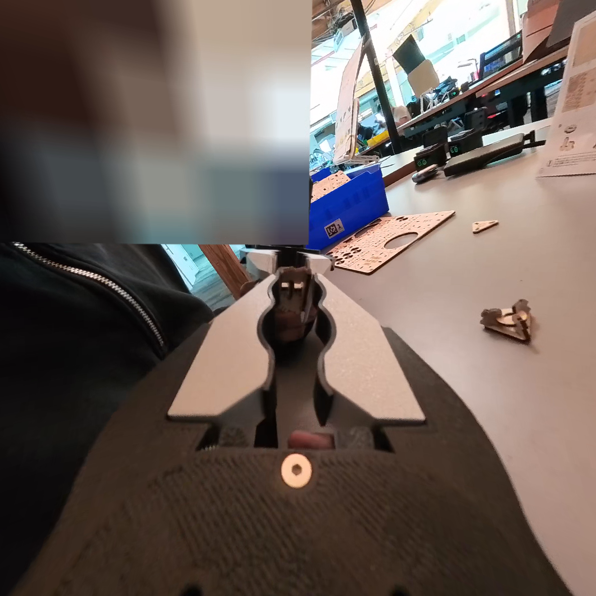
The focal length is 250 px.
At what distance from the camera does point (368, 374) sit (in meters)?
0.075

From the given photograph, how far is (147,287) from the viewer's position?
234mm

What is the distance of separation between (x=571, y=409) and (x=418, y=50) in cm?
304.6

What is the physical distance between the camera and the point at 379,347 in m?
0.084

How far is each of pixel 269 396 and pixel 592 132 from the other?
0.481 meters

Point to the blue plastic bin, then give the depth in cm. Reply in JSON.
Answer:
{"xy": [349, 206], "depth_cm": 54.5}

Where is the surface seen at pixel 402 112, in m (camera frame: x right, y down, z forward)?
(1.518, -2.683, 3.623)

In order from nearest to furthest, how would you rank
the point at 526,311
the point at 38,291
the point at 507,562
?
1. the point at 507,562
2. the point at 38,291
3. the point at 526,311

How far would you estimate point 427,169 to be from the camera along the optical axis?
61.9 cm

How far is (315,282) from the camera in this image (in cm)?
12.3

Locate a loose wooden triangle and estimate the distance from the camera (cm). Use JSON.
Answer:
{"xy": [483, 225], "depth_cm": 31.6}

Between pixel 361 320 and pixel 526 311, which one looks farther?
pixel 526 311

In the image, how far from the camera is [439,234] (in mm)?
362

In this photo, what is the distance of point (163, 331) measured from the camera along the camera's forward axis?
9.19 inches

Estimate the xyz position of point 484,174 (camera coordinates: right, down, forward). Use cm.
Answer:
(35.4, -23.4, 47.6)

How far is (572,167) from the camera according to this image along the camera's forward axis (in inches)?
12.61

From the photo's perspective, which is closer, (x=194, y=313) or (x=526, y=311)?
(x=526, y=311)

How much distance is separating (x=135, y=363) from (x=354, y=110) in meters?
1.344

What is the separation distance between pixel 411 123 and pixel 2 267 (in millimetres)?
3279

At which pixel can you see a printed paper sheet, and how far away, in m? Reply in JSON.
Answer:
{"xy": [567, 122], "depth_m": 0.323}
